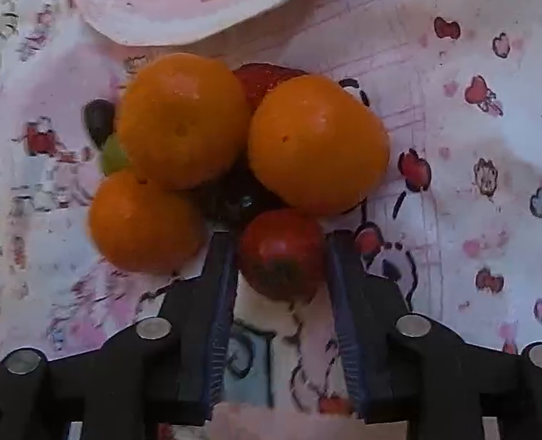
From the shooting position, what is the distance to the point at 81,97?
20.9cm

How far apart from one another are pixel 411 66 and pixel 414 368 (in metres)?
0.100

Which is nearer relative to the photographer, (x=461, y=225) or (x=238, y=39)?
(x=461, y=225)

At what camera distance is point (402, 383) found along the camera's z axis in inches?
2.92

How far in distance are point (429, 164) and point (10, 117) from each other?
240 mm

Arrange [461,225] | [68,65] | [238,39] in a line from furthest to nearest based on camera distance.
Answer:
[68,65] → [238,39] → [461,225]

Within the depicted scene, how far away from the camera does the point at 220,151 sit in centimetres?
13.1

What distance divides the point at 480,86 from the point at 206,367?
10.9 centimetres

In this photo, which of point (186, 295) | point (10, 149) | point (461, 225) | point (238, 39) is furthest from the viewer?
point (10, 149)

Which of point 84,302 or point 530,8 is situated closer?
point 530,8

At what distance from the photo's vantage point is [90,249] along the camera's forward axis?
20.7 cm

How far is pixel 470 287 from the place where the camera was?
0.118 meters

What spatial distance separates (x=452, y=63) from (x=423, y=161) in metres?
0.033

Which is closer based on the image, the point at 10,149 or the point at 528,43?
the point at 528,43

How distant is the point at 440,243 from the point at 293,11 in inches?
3.94

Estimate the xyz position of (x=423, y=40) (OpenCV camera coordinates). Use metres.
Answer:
(0.051, -0.058, 0.130)

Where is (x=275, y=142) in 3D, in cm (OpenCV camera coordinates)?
(0.1, -2.2, 12.2)

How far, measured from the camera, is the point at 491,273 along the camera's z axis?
0.116m

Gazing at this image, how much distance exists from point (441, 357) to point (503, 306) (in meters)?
0.051

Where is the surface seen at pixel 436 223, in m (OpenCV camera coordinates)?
(0.050, 0.002, 0.127)

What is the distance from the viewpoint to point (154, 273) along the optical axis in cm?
16.0

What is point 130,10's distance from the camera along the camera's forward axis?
0.181m

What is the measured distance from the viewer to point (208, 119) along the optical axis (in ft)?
0.414
